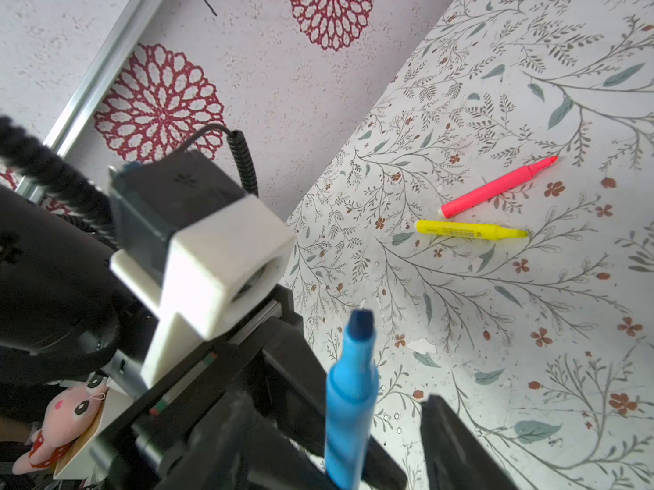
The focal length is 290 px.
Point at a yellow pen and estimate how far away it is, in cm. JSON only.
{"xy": [491, 232], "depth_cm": 29.7}
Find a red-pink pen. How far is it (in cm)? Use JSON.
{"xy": [520, 175], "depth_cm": 30.3}
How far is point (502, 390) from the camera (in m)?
0.244
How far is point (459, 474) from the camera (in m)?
0.067
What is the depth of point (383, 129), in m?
0.527
